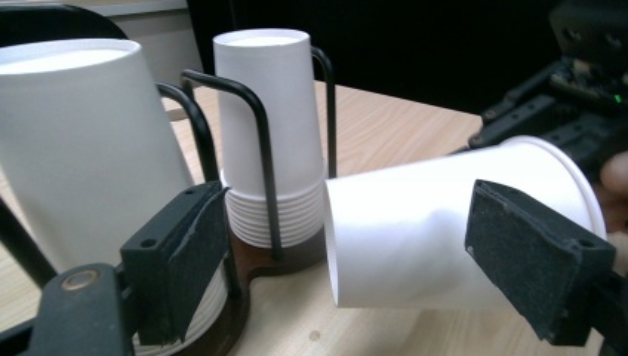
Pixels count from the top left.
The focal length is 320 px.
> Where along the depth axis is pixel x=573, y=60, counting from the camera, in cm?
17.3 cm
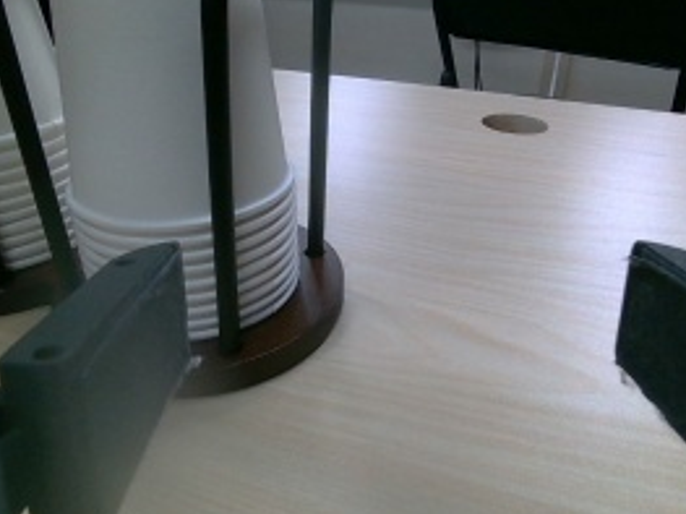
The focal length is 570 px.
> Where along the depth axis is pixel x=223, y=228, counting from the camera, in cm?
16.2 cm
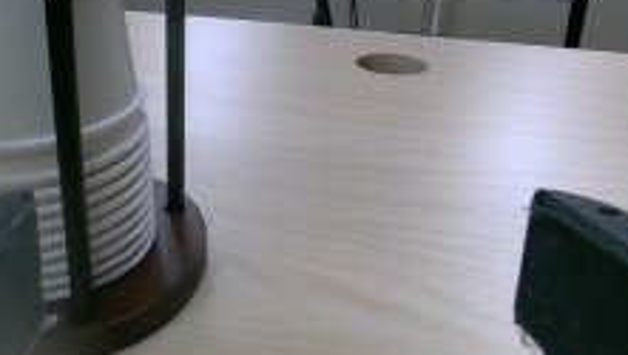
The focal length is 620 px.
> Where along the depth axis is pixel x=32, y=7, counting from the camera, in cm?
14.5 cm
